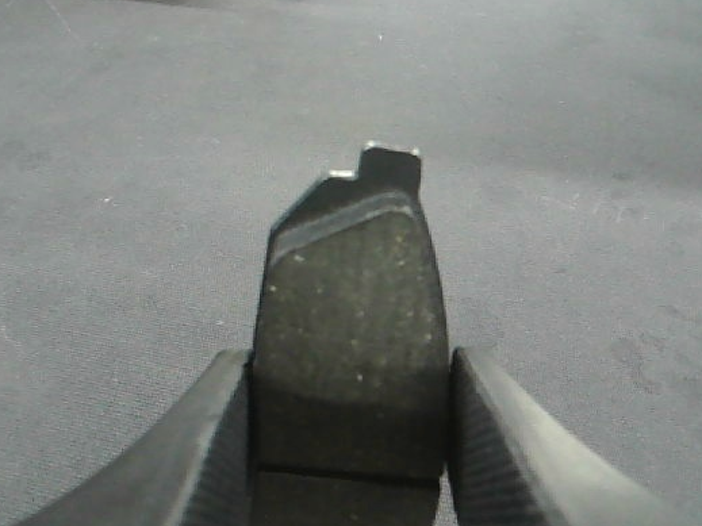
need distance the point at [539, 437] to the point at [6, 100]
(Unit: centimeters)
69.4
depth of the point at [115, 165]
(Unit: centimeters)
57.1
How far does the camera sit from the point at [576, 294]? (Unit: centimeters)
46.3
Could you work out the distance between the point at [42, 153] and the point at [681, 207]? (Unit: centimeters)
54.3
The point at [539, 437] is less than 5.1cm from camera, true?
nope
Can you tell how far the point at [6, 100] is from the camera? (Unit: centimeters)
65.3
